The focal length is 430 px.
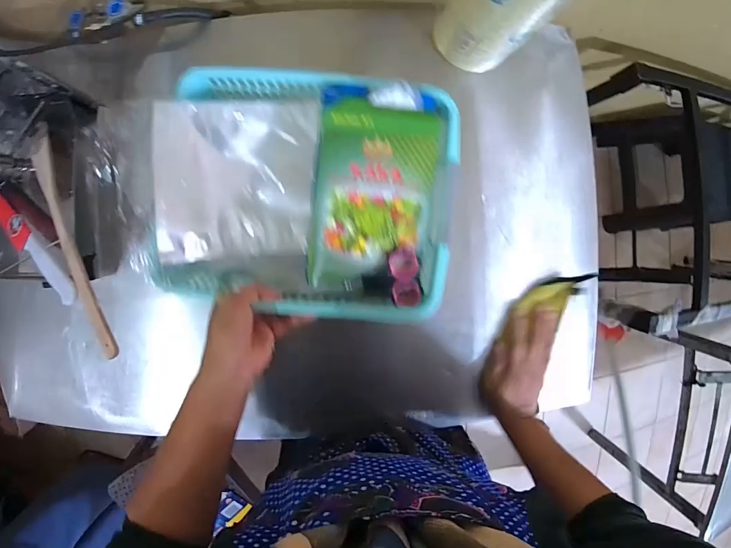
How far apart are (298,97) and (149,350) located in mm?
395

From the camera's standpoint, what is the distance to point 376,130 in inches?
15.25

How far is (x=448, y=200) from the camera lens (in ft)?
1.754

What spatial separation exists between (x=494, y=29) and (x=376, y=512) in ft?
1.511

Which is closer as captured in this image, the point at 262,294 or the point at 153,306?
the point at 262,294

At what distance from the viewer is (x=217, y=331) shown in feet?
1.225

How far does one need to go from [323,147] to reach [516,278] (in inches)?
12.50

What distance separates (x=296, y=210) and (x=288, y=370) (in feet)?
2.122

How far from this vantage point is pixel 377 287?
43.2 cm

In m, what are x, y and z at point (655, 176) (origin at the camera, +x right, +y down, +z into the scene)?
(1.112, -0.360, 1.318)

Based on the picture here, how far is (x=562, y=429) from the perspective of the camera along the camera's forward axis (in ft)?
4.776

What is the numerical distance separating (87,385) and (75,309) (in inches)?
4.55

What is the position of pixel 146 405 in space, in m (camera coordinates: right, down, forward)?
(-0.322, 0.197, 0.547)

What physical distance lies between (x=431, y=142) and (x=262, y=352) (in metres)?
0.259

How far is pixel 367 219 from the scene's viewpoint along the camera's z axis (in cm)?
41.2

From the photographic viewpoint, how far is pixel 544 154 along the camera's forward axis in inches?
21.50

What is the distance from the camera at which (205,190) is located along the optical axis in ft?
1.335

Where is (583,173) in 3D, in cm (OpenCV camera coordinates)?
(32.1, -14.5, 55.2)

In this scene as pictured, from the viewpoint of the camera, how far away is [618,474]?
4.566 ft
